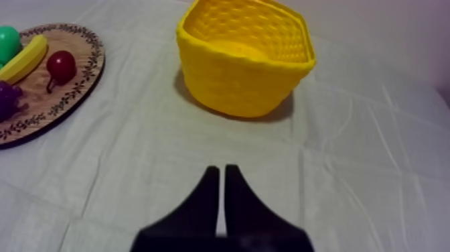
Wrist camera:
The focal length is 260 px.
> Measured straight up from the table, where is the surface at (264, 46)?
Its height is 0.8 inches.
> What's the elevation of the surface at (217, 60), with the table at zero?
It's 3.7 inches up.
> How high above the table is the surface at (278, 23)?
It's 2.8 inches up.
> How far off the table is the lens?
The camera is at 10.3 inches.
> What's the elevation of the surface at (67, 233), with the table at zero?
Its height is 0.0 inches.
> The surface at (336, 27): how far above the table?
Its height is 1.6 inches.
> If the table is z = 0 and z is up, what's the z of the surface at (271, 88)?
It's 2.7 inches up.
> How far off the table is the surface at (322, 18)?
It's 1.9 inches up.
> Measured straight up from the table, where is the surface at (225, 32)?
Its height is 1.0 inches.
